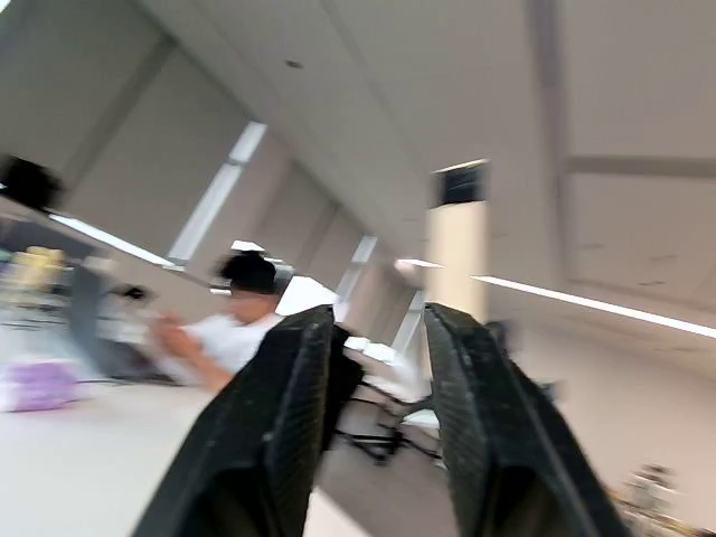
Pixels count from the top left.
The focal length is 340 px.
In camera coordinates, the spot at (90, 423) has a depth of 59.5 cm.
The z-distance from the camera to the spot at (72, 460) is 48.3 cm.
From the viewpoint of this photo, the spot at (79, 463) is 48.5 cm away.
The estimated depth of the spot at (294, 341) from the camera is 7.0 cm.
